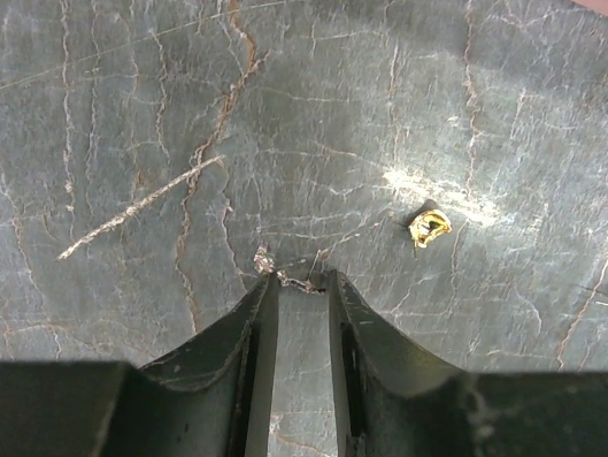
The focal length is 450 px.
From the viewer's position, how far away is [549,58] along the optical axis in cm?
12.3

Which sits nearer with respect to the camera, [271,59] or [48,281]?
[271,59]

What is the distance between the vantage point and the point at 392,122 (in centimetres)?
13.1

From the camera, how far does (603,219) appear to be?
14.1cm

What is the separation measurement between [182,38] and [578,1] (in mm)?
107

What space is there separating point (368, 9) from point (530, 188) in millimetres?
72

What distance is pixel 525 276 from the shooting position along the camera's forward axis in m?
0.149

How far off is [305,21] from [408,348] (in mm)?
89

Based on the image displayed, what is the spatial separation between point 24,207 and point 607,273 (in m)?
0.193

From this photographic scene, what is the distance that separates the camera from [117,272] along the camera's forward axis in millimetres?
154

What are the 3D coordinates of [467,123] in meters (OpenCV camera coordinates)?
(0.048, -0.031, 0.131)

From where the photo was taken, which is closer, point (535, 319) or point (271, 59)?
point (271, 59)

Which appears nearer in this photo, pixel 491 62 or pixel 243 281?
pixel 491 62

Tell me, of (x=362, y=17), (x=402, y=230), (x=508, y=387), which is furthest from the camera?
(x=402, y=230)

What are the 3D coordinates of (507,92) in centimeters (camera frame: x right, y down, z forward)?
(5.8, -3.9, 12.7)

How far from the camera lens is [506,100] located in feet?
0.420

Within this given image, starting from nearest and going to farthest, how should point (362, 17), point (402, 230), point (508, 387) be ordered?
point (508, 387) < point (362, 17) < point (402, 230)

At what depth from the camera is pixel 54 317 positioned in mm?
162

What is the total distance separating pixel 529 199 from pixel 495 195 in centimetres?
1.1

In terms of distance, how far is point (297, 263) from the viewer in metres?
0.150

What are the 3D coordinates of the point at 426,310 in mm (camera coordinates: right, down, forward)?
(42, 28, 155)

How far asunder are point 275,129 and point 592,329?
5.10 inches

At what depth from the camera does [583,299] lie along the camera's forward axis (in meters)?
0.152
